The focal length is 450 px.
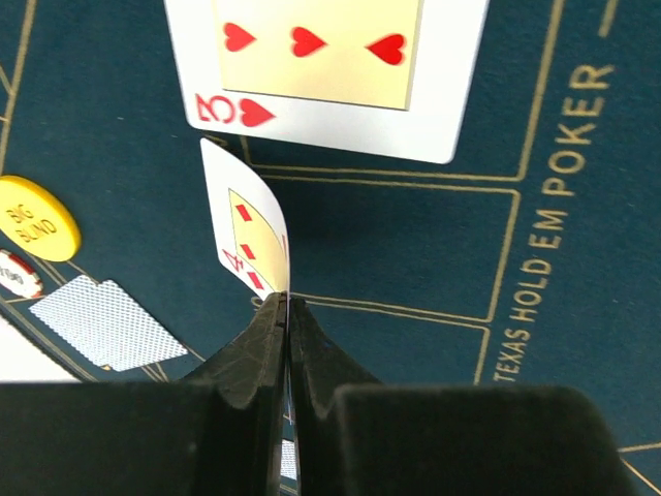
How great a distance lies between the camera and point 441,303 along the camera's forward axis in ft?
0.575

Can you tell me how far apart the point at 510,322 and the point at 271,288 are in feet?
0.299

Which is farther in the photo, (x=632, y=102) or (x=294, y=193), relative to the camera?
(x=294, y=193)

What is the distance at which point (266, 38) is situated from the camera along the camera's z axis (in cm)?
12.7

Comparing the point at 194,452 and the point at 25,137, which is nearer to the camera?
the point at 194,452

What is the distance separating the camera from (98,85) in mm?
152

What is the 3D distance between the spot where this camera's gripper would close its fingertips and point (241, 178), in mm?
46

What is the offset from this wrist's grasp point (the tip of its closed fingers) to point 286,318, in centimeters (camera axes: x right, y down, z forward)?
(0.3, 0.0, -2.9)

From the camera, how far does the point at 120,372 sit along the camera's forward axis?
1.002 ft

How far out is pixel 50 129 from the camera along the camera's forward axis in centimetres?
17.2

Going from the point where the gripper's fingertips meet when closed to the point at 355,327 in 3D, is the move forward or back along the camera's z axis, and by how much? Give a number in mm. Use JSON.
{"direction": "forward", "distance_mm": 51}

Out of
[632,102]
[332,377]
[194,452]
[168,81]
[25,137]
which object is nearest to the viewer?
[194,452]

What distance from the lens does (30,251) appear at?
0.226 meters

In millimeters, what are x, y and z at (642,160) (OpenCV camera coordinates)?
(81, -23, 123)

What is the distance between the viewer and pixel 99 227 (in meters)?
0.204

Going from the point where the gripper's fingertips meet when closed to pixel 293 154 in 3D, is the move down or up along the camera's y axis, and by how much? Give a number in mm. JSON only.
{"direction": "up", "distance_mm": 50}

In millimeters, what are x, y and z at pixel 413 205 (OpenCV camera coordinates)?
(27, -14, 150)

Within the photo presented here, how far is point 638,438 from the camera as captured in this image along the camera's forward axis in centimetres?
19.5

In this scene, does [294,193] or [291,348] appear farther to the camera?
[294,193]

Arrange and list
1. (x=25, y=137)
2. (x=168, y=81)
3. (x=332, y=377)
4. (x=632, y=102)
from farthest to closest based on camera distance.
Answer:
(x=25, y=137) > (x=168, y=81) > (x=632, y=102) > (x=332, y=377)

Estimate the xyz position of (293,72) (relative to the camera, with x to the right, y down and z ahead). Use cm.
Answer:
(-1.1, -5.2, 13.1)

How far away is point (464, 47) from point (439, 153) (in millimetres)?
30

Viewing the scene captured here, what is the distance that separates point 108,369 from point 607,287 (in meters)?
0.304

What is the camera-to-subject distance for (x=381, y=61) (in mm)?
123

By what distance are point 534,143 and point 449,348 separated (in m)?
0.096

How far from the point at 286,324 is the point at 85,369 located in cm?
28.1

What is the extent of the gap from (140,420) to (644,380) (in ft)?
0.641
